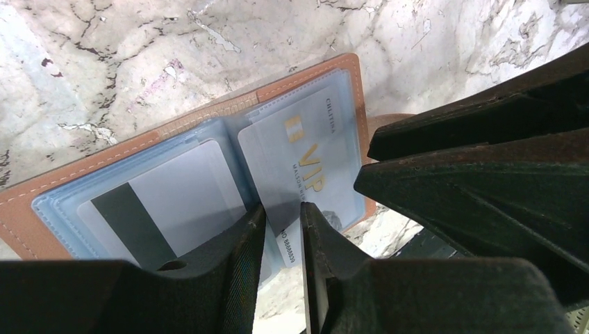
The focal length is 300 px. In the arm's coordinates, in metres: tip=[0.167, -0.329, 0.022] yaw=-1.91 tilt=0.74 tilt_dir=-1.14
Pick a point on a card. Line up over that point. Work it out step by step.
Card: pixel (299, 151)
Spot straight below the gripper: (282, 208)
Gap right in the image ≈ 0.009 m
Gap up in the image ≈ 0.029 m
Image right, in the arm's axes = (cos(yaw), sin(yaw)) = (cos(-1.91), sin(-1.91)) = (-0.333, -0.943)
Image up, in the arm's axes = (-sin(yaw), cos(yaw)) = (0.943, -0.333)
Move = gap right × image right + gap up × image up = 0.009 × (-0.333, -0.943) + 0.029 × (0.943, -0.333) = (0.024, -0.018) m
Target = tip + move = (0.167, -0.329) + (0.024, -0.018) = (0.191, -0.347) m
Length of the move = √(0.024² + (-0.018)²) = 0.030 m
Lined up already (within 0.02 m)? 0.030 ≥ 0.02, so no
